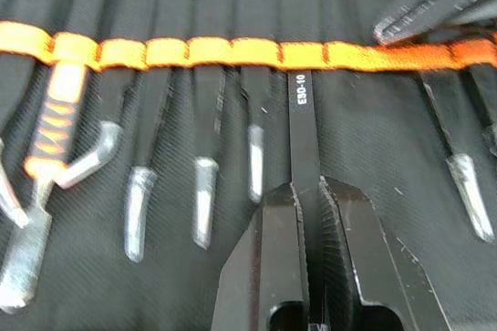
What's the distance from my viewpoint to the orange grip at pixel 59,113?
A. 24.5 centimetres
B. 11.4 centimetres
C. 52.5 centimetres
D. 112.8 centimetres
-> B
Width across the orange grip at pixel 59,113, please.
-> 1.2 centimetres.
